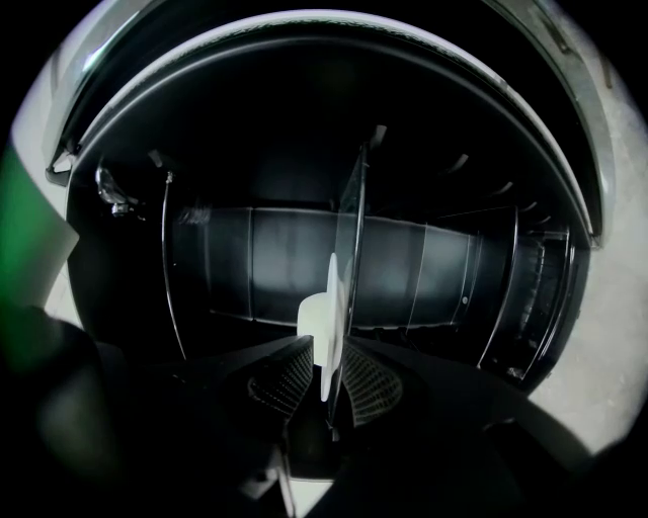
Query: please estimate depth for the spot at (380,288)
Result: approx. 35.3 cm
Query: how far is the spot at (257,290) from the spot at (289,298) in real life
Result: approx. 8.1 cm
Query: Range to the spot at (307,207)?
Result: approx. 31.4 cm
Query: From the camera's point of view, is the spot at (396,251) more than 53 cm away? (Y/N)
Result: N
